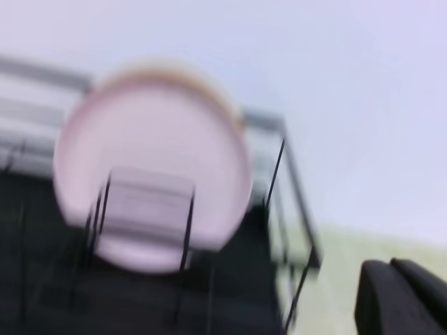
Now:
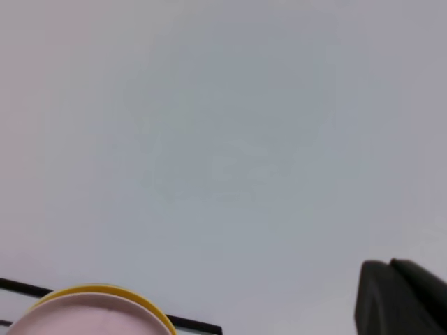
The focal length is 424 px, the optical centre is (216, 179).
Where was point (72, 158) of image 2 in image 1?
out of view
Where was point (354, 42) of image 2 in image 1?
out of view
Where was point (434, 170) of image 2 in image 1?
out of view
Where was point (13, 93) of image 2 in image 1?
out of view
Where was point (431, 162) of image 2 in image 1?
out of view
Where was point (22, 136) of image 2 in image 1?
out of view
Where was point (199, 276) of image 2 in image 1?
[258, 70]
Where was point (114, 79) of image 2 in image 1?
out of view
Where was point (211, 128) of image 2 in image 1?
out of view
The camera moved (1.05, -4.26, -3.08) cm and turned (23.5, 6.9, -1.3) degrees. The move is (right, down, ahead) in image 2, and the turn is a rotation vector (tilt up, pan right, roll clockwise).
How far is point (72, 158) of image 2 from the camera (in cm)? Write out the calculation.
Same point in image 1: out of view, so can't triangulate
Depth ≈ 54.3 cm
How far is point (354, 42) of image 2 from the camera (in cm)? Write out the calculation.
Same point in image 1: out of view, so can't triangulate
Depth ≈ 53.1 cm
